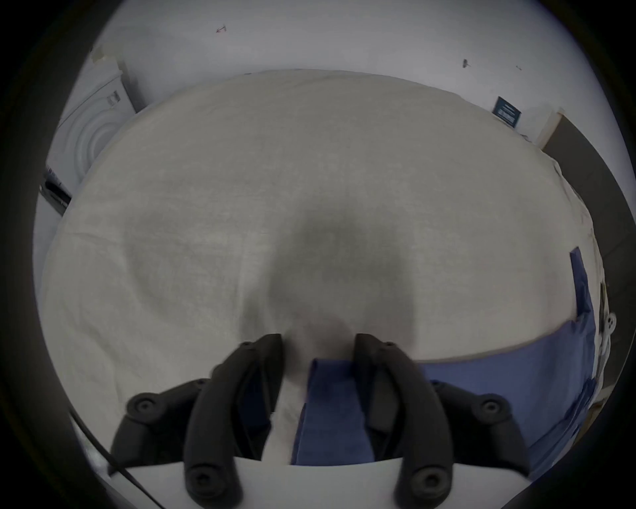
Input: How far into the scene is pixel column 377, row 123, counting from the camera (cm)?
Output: Maybe 20.3 centimetres.
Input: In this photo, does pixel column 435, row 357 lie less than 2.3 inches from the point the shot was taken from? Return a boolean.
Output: false
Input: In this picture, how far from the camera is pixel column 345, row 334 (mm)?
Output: Estimated at 103 millimetres.
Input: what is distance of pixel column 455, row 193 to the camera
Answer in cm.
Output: Maybe 15.2 centimetres.
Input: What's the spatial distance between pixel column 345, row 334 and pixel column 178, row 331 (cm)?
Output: Straight line: 11.4 centimetres.
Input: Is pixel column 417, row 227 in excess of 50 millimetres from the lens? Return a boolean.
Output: true
